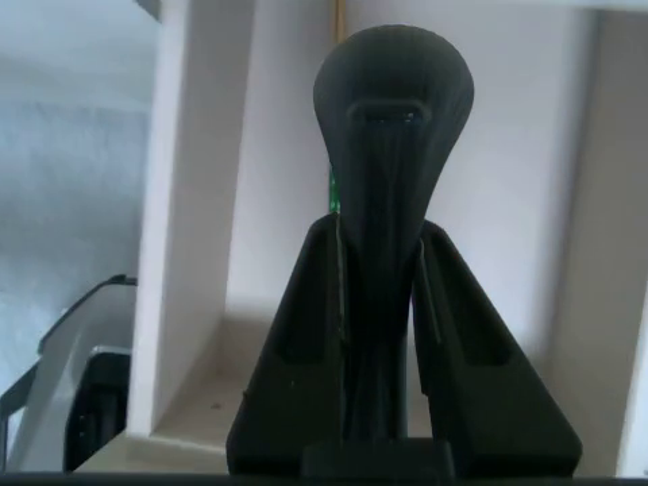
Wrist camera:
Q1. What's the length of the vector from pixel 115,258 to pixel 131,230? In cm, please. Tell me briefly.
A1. About 7.0 centimeters apart.

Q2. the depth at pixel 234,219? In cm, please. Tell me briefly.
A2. About 45.8 centimeters from the camera.

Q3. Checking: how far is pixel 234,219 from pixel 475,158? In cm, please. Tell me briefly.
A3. Somewhere around 25.0 centimeters.

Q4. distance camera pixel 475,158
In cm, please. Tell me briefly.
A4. Maybe 42.8 centimeters.

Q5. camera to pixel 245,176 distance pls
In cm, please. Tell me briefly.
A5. About 45.3 centimeters.

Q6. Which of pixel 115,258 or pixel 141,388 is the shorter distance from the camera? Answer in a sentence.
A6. Pixel 141,388 is nearer the lens.

